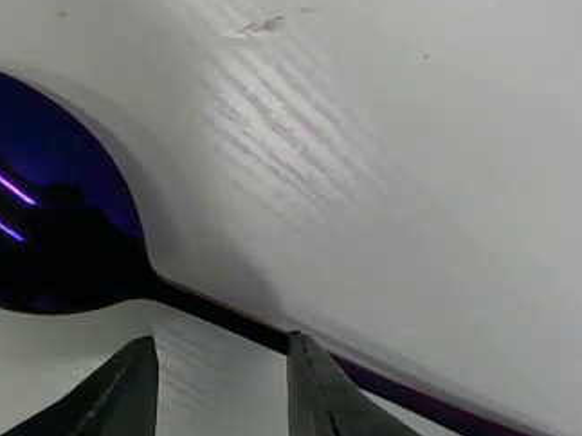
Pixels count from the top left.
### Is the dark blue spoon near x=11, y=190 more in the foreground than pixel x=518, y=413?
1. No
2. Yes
2

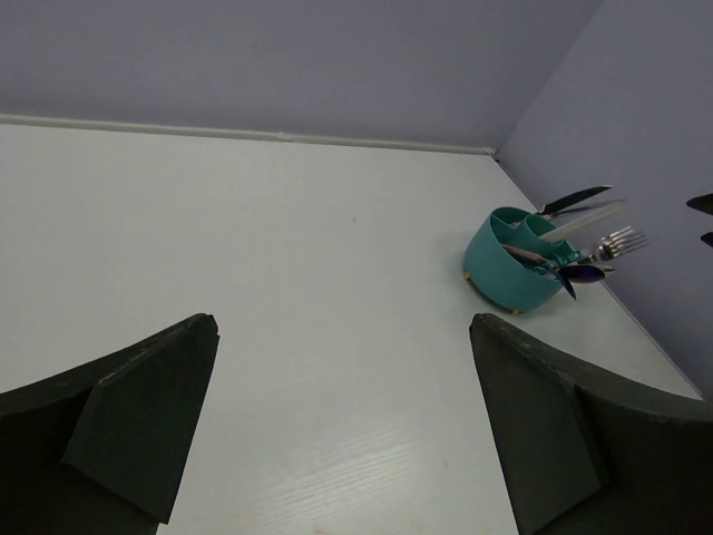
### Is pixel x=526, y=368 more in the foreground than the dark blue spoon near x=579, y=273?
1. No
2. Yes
2

